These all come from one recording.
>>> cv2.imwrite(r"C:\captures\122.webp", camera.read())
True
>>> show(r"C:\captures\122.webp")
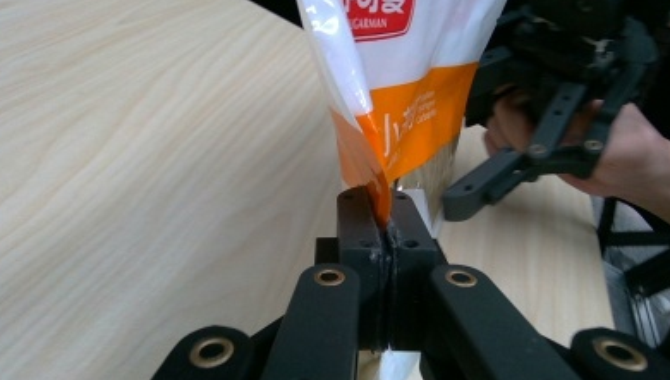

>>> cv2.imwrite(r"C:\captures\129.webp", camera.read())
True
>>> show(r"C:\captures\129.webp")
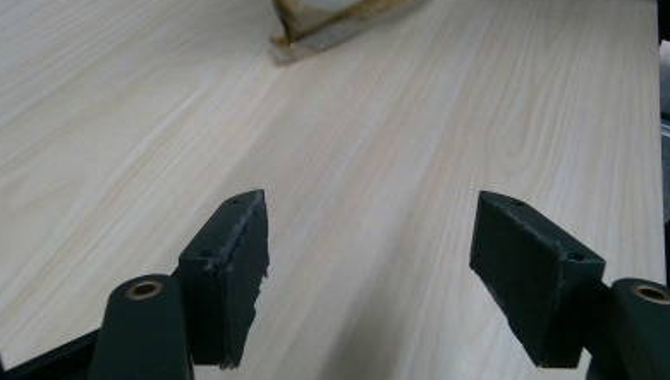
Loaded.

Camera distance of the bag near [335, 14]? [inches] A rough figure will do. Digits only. 8
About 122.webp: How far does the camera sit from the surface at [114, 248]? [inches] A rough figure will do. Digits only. 7
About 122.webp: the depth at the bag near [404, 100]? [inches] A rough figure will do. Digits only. 4
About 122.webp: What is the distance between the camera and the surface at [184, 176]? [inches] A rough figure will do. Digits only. 9
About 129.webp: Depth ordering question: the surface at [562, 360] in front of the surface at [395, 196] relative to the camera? yes
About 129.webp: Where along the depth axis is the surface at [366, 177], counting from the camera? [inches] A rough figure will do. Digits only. 7
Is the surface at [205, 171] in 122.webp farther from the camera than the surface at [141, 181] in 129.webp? yes
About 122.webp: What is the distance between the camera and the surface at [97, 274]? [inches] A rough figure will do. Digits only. 7
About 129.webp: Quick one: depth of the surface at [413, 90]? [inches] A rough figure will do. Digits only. 8
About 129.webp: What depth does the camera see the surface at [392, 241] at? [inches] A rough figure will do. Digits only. 6
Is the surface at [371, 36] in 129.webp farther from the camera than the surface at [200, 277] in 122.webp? yes
